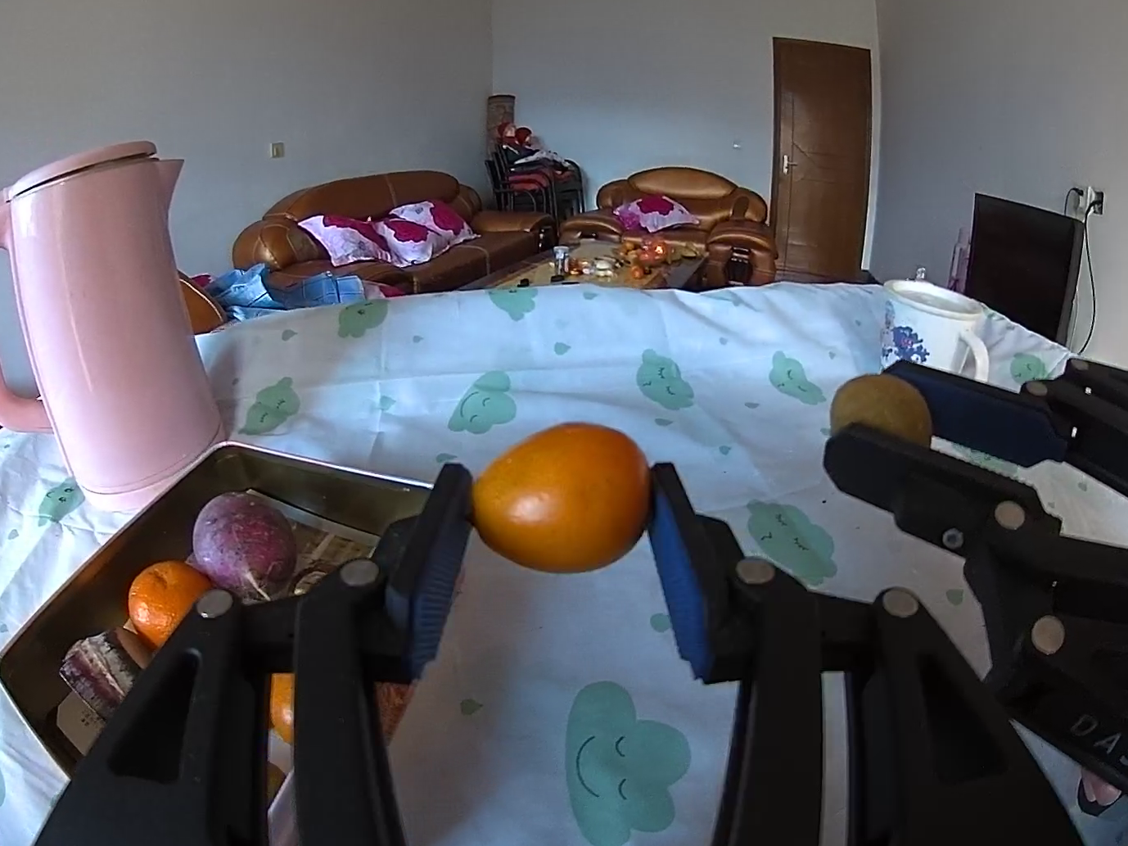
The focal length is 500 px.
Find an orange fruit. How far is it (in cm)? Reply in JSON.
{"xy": [564, 500], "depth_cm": 9.5}
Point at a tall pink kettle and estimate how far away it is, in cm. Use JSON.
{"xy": [128, 404], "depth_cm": 22.6}
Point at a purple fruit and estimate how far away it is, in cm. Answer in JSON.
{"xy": [245, 549], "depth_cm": 17.1}
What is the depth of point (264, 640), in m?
0.060
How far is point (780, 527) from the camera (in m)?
0.241
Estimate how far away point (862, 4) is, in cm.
291.7
